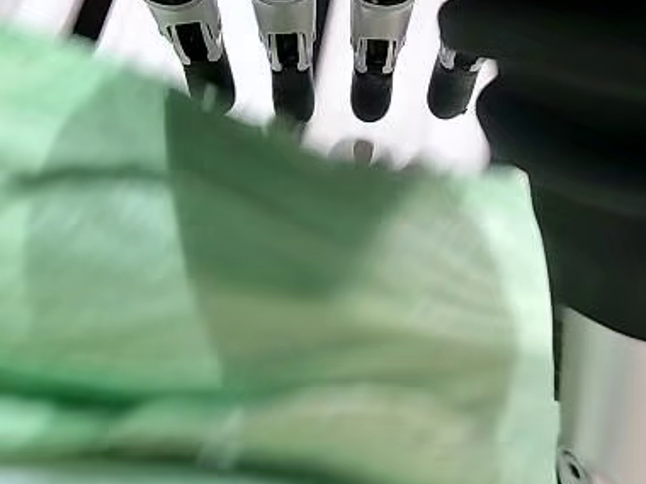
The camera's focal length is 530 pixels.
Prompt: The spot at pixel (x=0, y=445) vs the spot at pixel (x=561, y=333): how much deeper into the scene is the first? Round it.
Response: 7 cm.

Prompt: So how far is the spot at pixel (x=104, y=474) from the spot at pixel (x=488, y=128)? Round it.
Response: 14 cm.

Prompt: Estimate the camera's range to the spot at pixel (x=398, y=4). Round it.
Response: 13 cm.

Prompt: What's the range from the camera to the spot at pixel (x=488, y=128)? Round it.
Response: 7 cm.

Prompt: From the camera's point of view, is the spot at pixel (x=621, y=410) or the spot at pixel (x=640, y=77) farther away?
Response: The spot at pixel (x=621, y=410).

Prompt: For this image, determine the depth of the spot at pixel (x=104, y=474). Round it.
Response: 15 cm.

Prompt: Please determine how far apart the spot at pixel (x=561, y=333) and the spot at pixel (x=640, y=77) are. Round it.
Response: 4 cm.

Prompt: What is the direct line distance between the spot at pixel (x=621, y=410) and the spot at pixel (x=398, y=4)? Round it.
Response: 11 cm.

